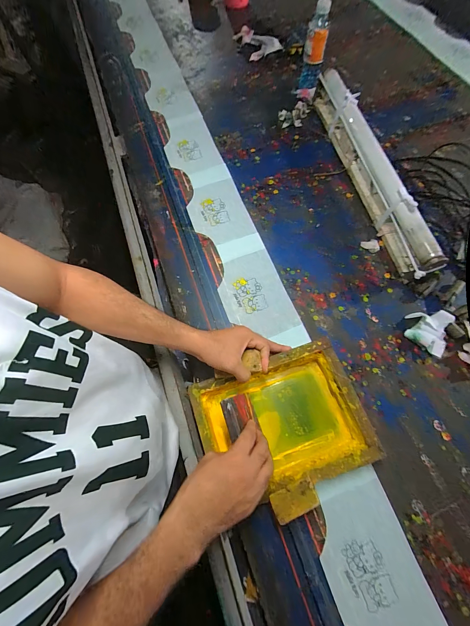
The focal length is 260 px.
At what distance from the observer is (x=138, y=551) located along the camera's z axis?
0.923ft

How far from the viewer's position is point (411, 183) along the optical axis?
649 mm

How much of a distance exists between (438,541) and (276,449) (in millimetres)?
273

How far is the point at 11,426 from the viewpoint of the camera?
19.4cm

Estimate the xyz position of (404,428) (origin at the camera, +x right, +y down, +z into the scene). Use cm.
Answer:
(29.9, 20.4, 45.6)

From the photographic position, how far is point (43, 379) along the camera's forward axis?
222 millimetres

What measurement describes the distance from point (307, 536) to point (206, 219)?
64.8 cm

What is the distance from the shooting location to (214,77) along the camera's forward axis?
2.710 feet

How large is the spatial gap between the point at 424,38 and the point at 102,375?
159.6cm

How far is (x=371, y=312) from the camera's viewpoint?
0.532 metres

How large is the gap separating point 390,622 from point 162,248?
755mm

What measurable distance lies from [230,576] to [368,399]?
352 millimetres

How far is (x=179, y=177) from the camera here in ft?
2.249

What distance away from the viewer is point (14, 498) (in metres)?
0.186

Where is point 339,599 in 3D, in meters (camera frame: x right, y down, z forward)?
(0.154, 0.423, 0.381)

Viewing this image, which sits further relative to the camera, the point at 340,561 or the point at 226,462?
the point at 340,561

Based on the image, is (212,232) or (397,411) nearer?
(397,411)

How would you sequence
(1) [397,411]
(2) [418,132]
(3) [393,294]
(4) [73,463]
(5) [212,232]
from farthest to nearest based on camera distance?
(2) [418,132] → (5) [212,232] → (3) [393,294] → (1) [397,411] → (4) [73,463]

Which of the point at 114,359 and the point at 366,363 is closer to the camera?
the point at 114,359

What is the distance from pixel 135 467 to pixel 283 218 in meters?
0.575

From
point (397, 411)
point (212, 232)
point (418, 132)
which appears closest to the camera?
point (397, 411)

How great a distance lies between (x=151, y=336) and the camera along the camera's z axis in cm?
42.6

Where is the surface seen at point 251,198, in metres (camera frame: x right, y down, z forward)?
(0.041, -0.288, 0.648)
